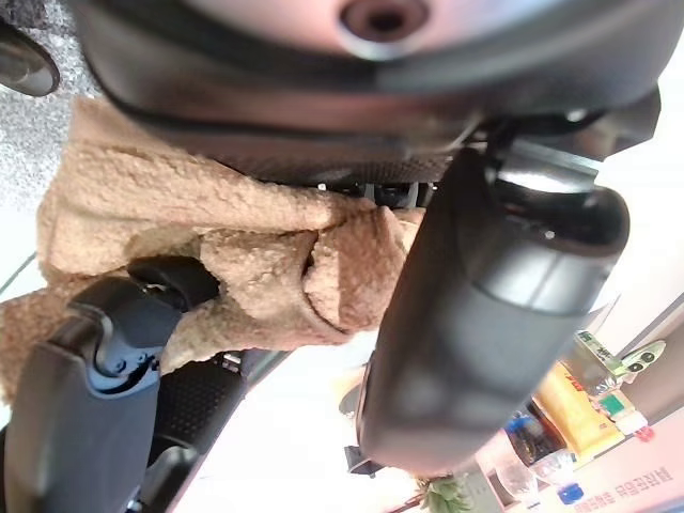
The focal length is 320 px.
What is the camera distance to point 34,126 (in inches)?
19.63

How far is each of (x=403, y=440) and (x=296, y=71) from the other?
9.0cm

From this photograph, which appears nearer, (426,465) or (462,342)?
(462,342)

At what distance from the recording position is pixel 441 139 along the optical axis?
2.28 inches

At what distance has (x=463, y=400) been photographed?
7.3 centimetres

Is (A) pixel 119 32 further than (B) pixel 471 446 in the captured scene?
No

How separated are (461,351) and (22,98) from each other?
0.716m

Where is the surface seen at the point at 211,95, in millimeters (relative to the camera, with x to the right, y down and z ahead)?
(-23, -27, 51)

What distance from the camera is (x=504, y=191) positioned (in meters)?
0.054

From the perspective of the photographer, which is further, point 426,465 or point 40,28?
point 40,28

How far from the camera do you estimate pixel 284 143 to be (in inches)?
2.40

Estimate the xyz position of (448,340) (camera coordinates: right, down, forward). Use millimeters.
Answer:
(18, 14, 65)

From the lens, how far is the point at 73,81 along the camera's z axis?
482 mm

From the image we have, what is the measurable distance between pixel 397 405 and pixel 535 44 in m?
0.077

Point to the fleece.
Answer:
[213, 267]

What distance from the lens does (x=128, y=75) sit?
0.050 meters

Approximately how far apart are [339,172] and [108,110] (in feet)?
0.198

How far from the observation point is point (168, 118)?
2.20 inches
